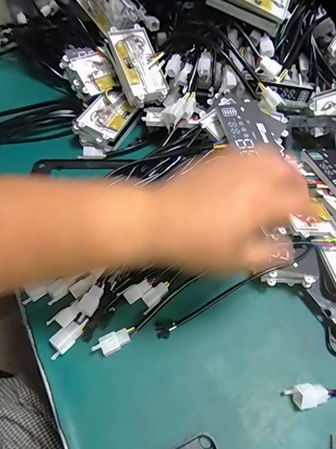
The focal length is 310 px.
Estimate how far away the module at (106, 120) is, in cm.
50.0
